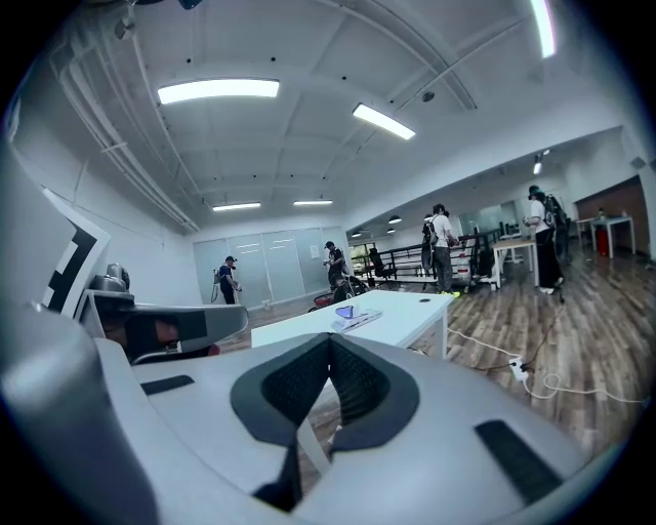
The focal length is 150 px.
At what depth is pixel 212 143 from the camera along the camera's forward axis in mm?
2077

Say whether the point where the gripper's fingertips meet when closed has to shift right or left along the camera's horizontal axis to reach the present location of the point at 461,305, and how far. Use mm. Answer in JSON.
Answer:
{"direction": "right", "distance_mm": 1923}

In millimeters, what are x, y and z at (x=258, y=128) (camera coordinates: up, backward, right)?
(2385, -2199, -1323)

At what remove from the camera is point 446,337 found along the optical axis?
0.628m

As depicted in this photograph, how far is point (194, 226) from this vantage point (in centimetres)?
329.8

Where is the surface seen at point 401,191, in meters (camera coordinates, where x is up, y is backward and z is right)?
(1.661, -3.461, 1.734)

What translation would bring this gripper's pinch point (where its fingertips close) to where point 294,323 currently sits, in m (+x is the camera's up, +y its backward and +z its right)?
(-0.287, -0.659, -0.183)

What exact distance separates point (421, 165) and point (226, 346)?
5.044 meters

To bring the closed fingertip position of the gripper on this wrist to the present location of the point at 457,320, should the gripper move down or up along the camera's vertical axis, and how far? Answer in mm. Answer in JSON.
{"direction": "down", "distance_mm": 704}

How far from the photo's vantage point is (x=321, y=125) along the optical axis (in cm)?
246.4

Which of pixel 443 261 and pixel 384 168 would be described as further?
pixel 384 168

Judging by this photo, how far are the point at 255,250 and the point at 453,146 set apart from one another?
219.14 inches

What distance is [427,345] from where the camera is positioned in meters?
1.271

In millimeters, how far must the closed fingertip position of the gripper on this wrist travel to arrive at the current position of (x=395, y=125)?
2666

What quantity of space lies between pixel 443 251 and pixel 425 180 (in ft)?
5.624

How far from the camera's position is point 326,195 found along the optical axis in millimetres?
5347

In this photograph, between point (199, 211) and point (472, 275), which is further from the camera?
point (199, 211)

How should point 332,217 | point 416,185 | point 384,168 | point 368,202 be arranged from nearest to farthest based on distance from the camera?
point 416,185
point 384,168
point 368,202
point 332,217

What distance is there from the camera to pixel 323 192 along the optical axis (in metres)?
5.173

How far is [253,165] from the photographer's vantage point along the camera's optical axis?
3177 millimetres

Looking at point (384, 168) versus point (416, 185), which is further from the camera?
point (384, 168)

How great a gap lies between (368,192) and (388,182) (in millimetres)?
822

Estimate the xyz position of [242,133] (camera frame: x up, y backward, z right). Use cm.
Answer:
(231.9, -218.5, -164.4)

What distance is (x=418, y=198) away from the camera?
10.398 ft

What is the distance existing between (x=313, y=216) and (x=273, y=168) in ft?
7.262

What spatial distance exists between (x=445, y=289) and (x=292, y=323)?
2614mm

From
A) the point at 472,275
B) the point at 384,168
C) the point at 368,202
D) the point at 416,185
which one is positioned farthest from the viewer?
the point at 368,202
